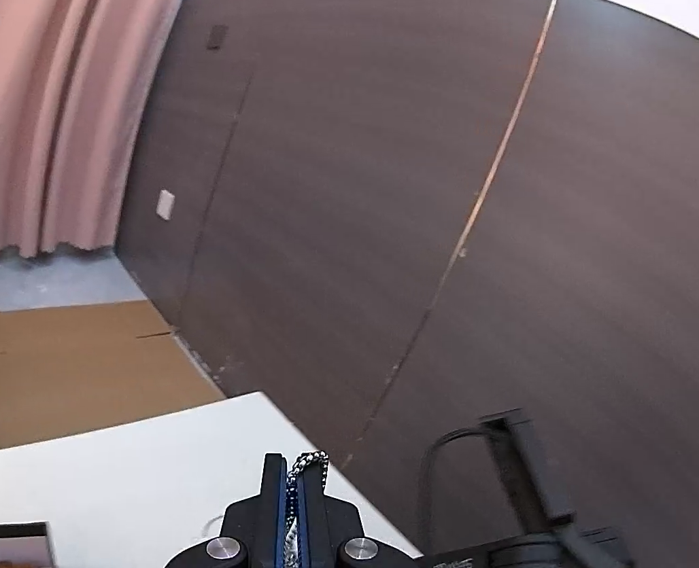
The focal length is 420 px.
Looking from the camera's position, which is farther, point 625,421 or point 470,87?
point 470,87

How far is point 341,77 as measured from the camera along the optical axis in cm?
86.4

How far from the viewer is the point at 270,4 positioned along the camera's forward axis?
1017mm

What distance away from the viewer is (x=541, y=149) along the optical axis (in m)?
0.608

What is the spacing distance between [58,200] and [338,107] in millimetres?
1155

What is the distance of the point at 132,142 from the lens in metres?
1.462

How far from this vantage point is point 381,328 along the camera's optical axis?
79.7cm

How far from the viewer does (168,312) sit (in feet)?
4.322

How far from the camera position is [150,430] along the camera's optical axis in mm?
349

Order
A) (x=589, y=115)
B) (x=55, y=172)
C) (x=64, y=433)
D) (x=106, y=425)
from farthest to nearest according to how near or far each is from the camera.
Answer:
1. (x=55, y=172)
2. (x=106, y=425)
3. (x=64, y=433)
4. (x=589, y=115)

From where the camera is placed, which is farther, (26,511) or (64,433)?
(64,433)

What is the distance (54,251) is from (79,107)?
0.658 metres

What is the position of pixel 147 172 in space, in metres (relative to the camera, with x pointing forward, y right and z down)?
(1.442, -0.749, -0.456)

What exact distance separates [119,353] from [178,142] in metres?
0.738

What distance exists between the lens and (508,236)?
2.121ft

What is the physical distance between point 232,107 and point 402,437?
987 mm

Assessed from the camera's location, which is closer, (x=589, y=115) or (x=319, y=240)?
(x=589, y=115)

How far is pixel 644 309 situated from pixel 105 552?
697 millimetres

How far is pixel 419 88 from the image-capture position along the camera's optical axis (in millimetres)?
747

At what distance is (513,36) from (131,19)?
1325 mm

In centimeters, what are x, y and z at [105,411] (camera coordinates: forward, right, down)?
(87.2, -60.2, 30.1)

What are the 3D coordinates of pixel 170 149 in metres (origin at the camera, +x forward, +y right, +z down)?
(1.337, -0.608, -0.501)

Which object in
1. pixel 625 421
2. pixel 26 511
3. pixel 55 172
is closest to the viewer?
pixel 26 511
